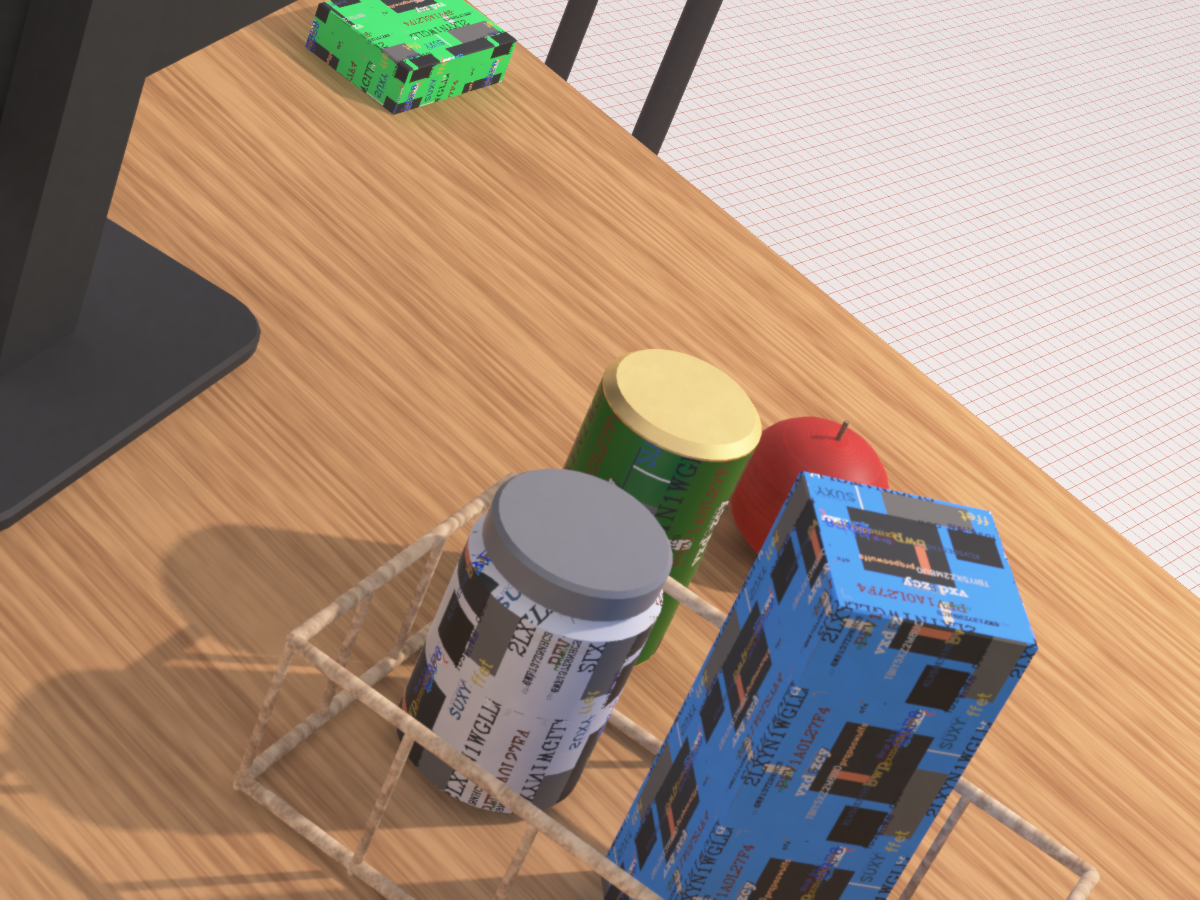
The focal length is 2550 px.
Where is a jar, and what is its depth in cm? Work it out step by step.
Pixel: (537, 634)
Edge pixels: (448, 585), (629, 672)
Span in pixels = √((629 − 448)² + (672 − 585)²) = 201 px
True span ≈ 7.3 cm
Depth = focal length × true span / span in pixels = 2550 × 7.3 / 201 = 92.6 cm
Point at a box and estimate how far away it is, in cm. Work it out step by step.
Pixel: (410, 48)
Edge pixels: (319, 57), (510, 57)
Span in pixels = 510 − 319 = 191 px
True span ≈ 10.6 cm
Depth = focal length × true span / span in pixels = 2550 × 10.6 / 191 = 141.5 cm
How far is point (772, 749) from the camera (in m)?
0.825
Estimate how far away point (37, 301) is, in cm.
103.0
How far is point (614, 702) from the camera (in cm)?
94.3
